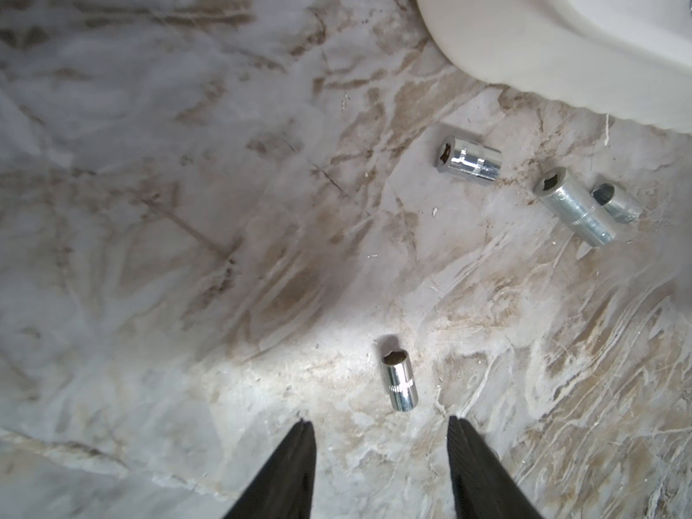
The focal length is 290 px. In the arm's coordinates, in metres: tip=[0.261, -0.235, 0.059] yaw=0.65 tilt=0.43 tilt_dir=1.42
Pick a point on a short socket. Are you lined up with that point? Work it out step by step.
Short socket: pixel (395, 361)
Going straight down, the gripper lands at: (353, 365)
Error right in the image ≈ 0.017 m
Error up in the image ≈ 0.003 m
Image right, in the arm's axes = (cos(yaw), sin(yaw)) = (cos(0.65), sin(0.65)) = (0.796, 0.605)
Image up, in the arm's axes = (-sin(yaw), cos(yaw)) = (-0.605, 0.796)
Move = error right × image right + error up × image up = 0.017 × (0.796, 0.605) + 0.003 × (-0.605, 0.796) = (0.012, 0.013) m
Target = tip + move = (0.261, -0.235) + (0.012, 0.013) = (0.273, -0.222) m
Length of the move = √(0.012² + 0.013²) = 0.018 m
Lined up (within 0.02 m)? 0.018 < 0.02, so yes
